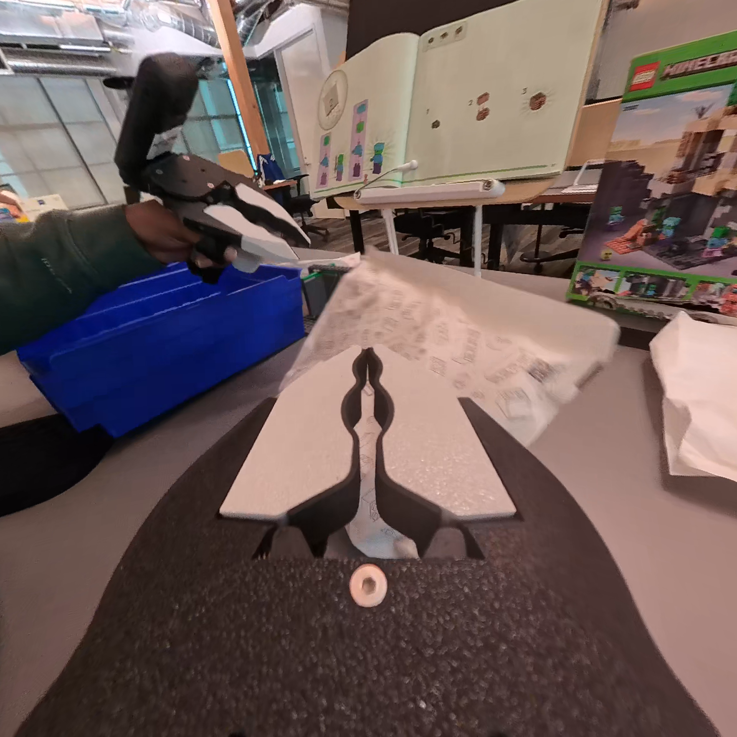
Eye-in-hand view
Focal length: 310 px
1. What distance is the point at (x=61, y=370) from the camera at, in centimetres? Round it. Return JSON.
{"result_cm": 26}
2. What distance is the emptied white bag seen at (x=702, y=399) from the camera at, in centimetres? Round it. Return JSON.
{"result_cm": 25}
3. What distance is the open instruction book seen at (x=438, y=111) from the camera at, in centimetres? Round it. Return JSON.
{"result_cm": 39}
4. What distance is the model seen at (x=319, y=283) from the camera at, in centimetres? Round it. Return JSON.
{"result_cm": 51}
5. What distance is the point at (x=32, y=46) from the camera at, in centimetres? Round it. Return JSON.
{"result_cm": 423}
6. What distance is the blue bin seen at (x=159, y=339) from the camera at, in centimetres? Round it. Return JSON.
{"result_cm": 31}
